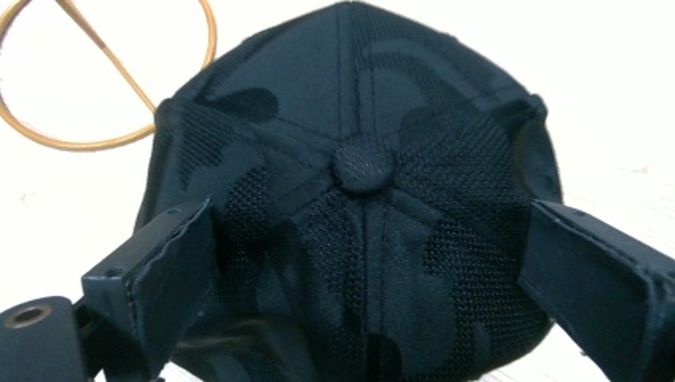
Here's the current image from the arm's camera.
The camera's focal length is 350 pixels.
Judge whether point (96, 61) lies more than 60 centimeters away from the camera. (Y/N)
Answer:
N
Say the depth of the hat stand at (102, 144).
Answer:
22.3 centimeters from the camera.
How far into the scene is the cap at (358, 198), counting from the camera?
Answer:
Somewhere near 8.7 centimeters.
